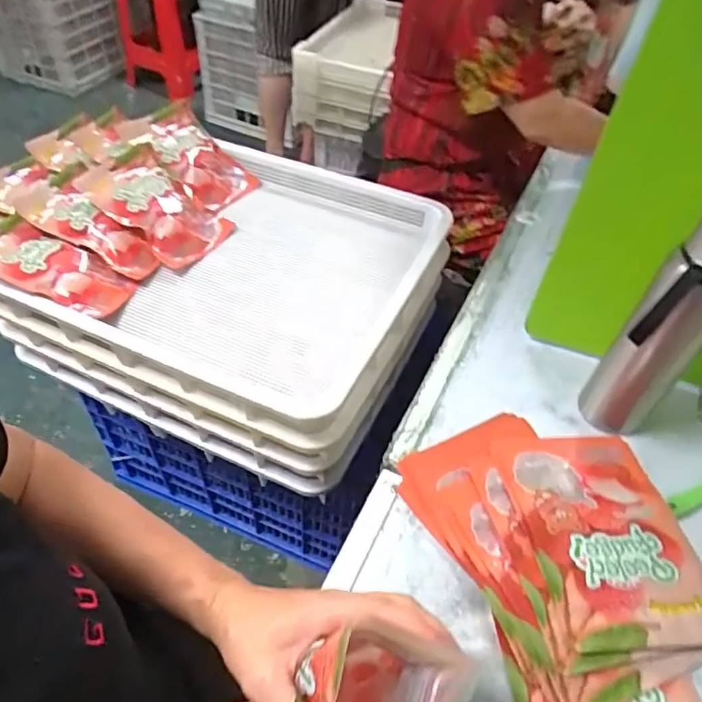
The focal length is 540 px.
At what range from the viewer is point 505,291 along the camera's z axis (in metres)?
0.801

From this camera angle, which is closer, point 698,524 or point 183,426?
point 698,524

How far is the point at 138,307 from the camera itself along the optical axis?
788mm

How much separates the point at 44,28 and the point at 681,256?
2664 mm

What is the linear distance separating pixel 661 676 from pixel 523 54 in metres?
0.843

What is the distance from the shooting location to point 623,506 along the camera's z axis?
54.2 centimetres

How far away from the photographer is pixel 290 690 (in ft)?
0.996

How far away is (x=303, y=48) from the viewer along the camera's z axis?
1.444 metres

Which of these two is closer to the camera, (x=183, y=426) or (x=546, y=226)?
(x=183, y=426)

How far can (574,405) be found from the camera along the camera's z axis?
663 mm

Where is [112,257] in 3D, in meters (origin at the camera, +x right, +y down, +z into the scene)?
(-0.364, -0.138, 0.822)

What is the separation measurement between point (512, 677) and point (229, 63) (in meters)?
2.299

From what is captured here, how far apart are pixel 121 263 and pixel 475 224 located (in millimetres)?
659

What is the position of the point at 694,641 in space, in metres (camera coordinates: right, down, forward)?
(0.301, 0.255, 0.458)

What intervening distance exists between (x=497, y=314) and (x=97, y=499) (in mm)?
572

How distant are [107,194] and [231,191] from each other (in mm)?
223

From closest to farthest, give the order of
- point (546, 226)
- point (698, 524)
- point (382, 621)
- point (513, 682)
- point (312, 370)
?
1. point (382, 621)
2. point (513, 682)
3. point (698, 524)
4. point (312, 370)
5. point (546, 226)

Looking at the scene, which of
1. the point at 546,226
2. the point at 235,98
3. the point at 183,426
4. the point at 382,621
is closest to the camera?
the point at 382,621

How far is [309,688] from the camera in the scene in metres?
0.293

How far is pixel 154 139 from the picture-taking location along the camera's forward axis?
95.9 cm

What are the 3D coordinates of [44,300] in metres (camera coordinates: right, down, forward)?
(-0.423, -0.067, 0.734)

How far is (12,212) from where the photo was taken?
2.724 ft

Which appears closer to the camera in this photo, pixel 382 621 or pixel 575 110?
pixel 382 621
